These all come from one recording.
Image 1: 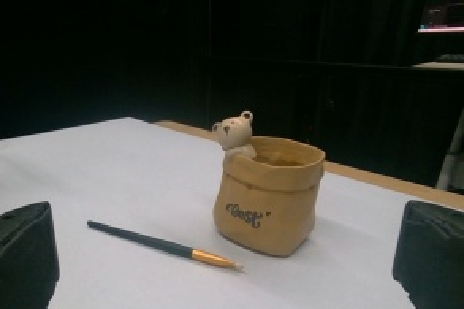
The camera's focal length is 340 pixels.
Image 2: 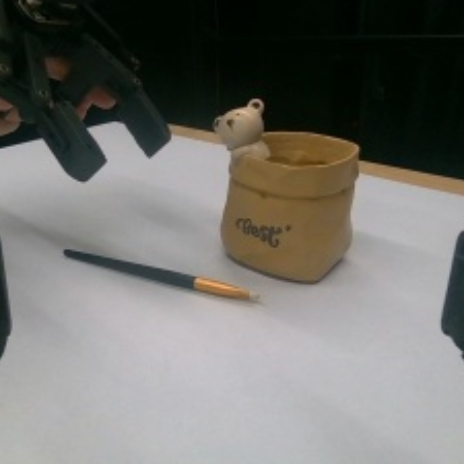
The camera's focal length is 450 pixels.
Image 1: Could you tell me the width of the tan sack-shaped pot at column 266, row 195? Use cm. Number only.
7.3
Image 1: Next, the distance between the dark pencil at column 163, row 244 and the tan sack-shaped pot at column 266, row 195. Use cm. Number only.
9.2
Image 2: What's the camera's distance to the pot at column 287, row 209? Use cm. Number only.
25.9
